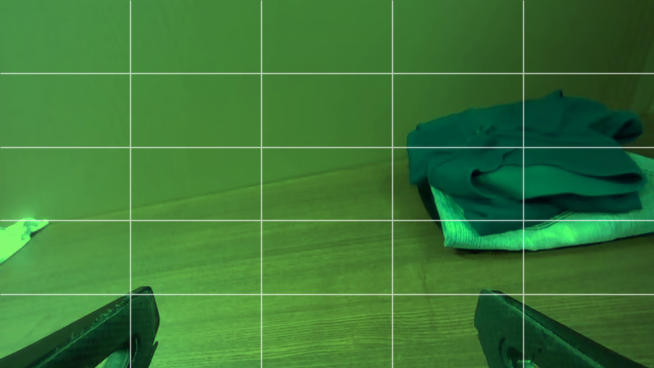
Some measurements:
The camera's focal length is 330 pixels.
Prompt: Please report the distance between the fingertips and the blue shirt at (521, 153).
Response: Straight-line range from the fingertips to the blue shirt at (521, 153): 35.5 centimetres.

